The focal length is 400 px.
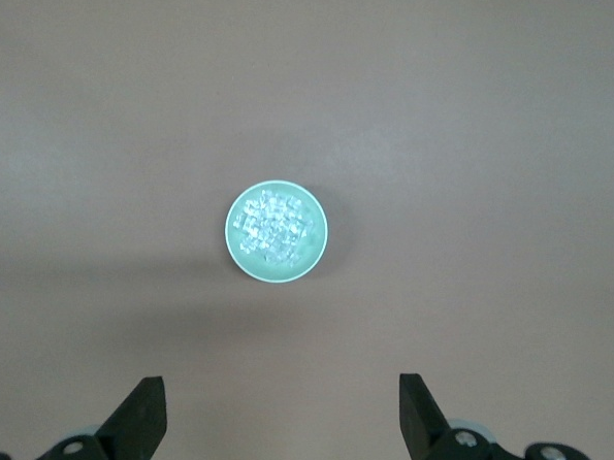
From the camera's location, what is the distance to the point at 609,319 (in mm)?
599

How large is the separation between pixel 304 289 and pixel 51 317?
37.7 cm

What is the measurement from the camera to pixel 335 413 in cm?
60.4

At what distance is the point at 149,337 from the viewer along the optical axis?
0.59 meters

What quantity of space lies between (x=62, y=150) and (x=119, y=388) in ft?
1.18

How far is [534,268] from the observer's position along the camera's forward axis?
0.59 meters

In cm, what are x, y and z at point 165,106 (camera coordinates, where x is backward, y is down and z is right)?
(-56.2, -17.3, -19.8)

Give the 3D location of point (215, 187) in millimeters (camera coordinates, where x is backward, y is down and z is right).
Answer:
(-573, -61, -131)

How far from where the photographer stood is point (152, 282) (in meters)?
0.58

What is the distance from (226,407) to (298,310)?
0.613 ft

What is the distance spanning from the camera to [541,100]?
57.0cm

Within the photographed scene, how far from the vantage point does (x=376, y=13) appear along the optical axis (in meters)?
0.56

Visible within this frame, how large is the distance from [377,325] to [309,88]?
1.174ft

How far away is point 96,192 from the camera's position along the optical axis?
57.0 cm

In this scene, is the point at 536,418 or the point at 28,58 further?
the point at 536,418

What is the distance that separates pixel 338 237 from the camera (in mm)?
581

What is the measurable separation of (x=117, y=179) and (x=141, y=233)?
8.3cm

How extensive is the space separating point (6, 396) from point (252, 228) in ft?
1.49

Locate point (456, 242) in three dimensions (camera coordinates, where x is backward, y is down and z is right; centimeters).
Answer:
(-58.5, 1.9, 22.0)
